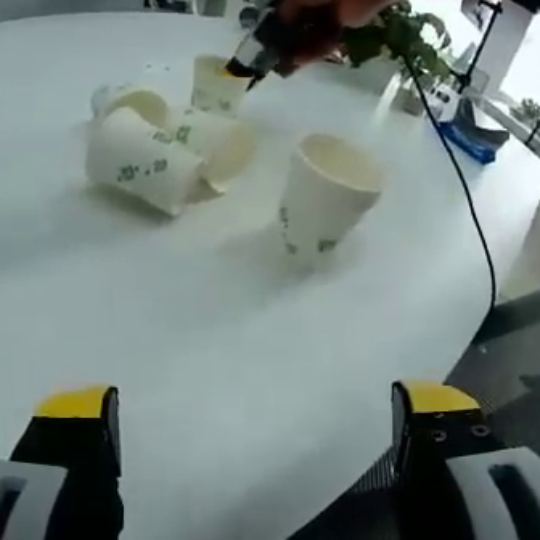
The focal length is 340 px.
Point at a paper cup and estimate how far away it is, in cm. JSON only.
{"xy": [333, 184], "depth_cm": 20.9}
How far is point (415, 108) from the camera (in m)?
0.78
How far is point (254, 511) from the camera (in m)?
0.14
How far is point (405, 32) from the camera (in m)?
0.67
